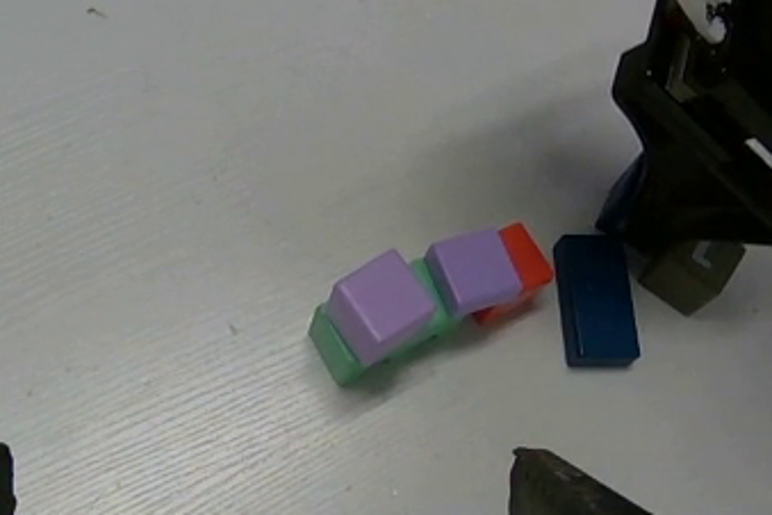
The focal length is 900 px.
Question: If the blue block located at x=595, y=301 were picked up and set down at the lilac cube located at x=379, y=306, which way would it have moved across the image: left or right?
Answer: left

Question: So in this shot, is the blue block located at x=595, y=301 right or left of the green brick located at x=329, y=340?
Answer: right

Question: Will moving the gripper forward by 400 millimetres overshoot the blue block located at x=595, y=301 at the fingertips? Answer yes or no.
Answer: yes

